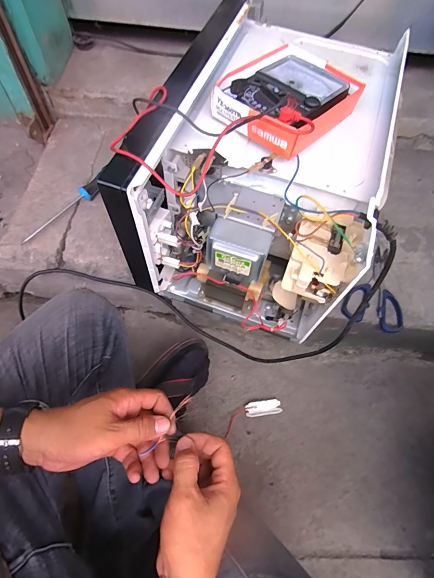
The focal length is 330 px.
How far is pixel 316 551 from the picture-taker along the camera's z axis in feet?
1.954

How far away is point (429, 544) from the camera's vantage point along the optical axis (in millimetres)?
606

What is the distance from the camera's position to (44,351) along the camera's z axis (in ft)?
1.516

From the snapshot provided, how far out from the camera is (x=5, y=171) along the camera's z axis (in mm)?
748

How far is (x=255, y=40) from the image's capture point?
52.4 centimetres

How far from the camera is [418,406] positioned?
70.6 cm

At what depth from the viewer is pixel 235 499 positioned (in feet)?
1.058

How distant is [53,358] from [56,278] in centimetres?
24.4

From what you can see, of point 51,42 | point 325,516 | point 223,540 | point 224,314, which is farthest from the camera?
point 51,42

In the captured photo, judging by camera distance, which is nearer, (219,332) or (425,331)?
(425,331)

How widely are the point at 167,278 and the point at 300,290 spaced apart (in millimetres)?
254

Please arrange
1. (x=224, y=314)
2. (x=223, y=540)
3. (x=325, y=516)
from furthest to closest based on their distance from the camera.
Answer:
(x=325, y=516) → (x=224, y=314) → (x=223, y=540)

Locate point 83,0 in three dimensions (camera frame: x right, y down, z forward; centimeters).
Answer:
(-29.4, -63.6, 72.8)

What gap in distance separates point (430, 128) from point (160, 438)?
2.689 feet

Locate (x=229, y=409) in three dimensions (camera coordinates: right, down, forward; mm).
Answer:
(26, 251, 687)

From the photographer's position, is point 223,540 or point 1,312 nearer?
point 223,540

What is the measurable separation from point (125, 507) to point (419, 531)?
54.3 centimetres

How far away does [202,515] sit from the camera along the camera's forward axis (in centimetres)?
29.9

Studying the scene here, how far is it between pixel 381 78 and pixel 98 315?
0.552m

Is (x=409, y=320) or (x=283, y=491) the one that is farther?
(x=283, y=491)

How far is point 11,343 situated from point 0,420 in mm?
183

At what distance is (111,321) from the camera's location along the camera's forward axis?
531 millimetres

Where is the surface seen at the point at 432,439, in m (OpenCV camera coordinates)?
(0.445, 0.311, 0.681)
